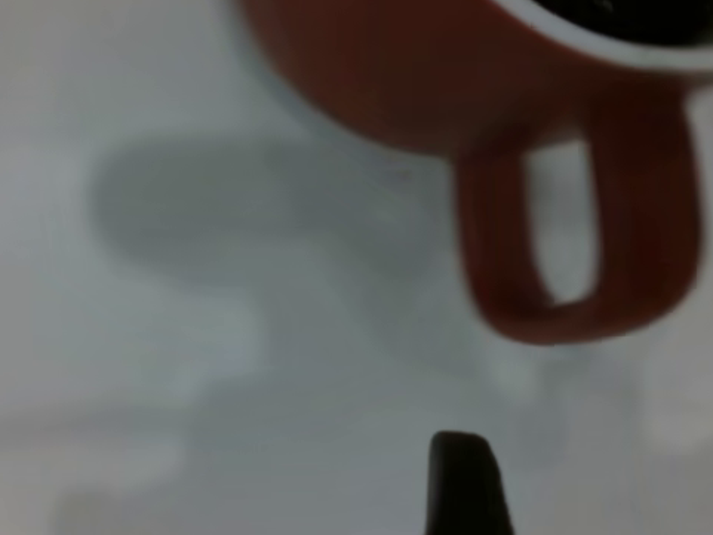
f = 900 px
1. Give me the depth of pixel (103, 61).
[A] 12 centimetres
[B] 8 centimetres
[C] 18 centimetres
C
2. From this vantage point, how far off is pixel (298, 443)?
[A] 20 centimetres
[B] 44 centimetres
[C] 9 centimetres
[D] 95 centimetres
A
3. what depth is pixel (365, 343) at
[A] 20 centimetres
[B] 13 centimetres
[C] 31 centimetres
A
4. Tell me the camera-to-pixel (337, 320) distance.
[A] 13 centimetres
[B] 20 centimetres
B
